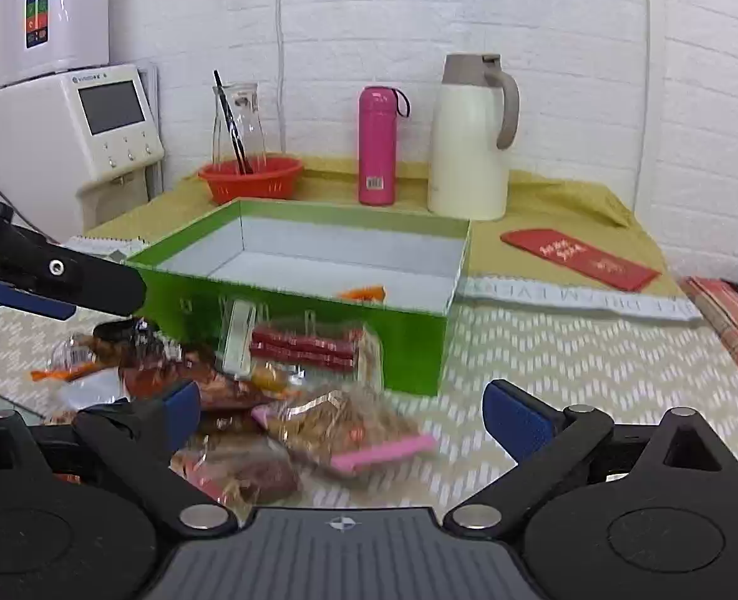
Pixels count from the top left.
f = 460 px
### What depth does the camera see the pink strip at pixel 382,454 at in m?
0.235

### Is the spot at pixel 725,188 out past 1 meter from the camera? (yes/no)
No

### Of the two, the red envelope at pixel 579,258 and the spot at pixel 196,482, which is closest to the camera?
spot at pixel 196,482

### Say whether the spot at pixel 446,240 sits closer to the lens than the spot at pixel 662,218 does. (yes/no)
Yes

### Which one's nearer, the spot at pixel 559,325 or the spot at pixel 639,233?
spot at pixel 559,325

### How far is the red envelope at pixel 579,258 to the pink strip at pixel 382,454 in m?
0.442

### Report the point-to-point distance between the spot at pixel 662,218 and the spot at pixel 559,325. Measure in m.
0.512

